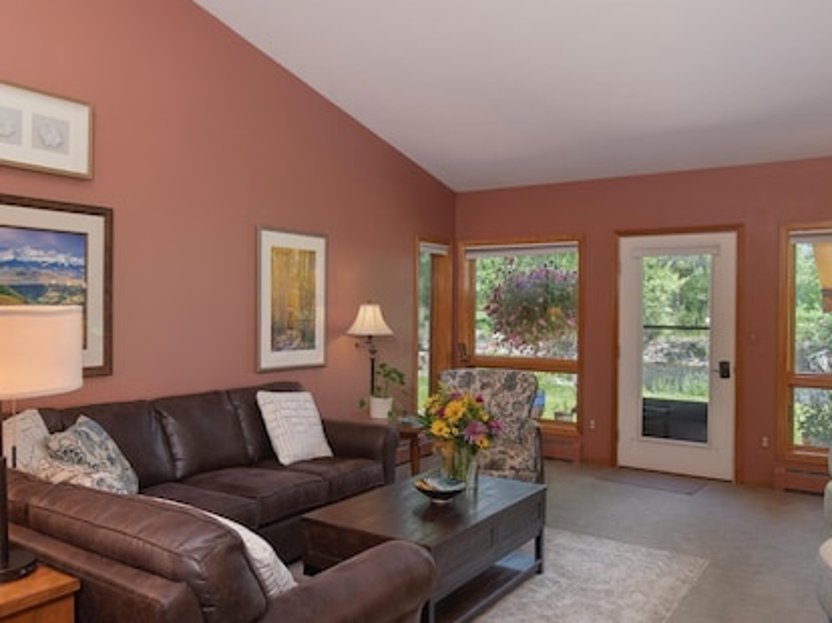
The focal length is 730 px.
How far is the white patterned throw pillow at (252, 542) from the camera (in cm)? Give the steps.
Endpoints: (160, 497), (282, 594)
True size ≈ 40.4 cm
Apparent size = √((282 - 160)² + (594 - 497)²) = 156 px
Distance = focal length × true size / apparent size = 730 × 40.4 / 156 = 189.1 cm
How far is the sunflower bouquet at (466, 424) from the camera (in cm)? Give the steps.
Endpoints: (423, 421), (499, 422)
True size ≈ 37.1 cm
Apparent size = √((499 - 423)² + (422 - 421)²) = 76 px
Distance = focal length × true size / apparent size = 730 × 37.1 / 76 = 356.4 cm
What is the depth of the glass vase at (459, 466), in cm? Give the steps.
Endpoints: (462, 445), (462, 491)
True size ≈ 22.6 cm
Apparent size = 491 - 445 = 46 px
Distance = focal length × true size / apparent size = 730 × 22.6 / 46 = 358.7 cm
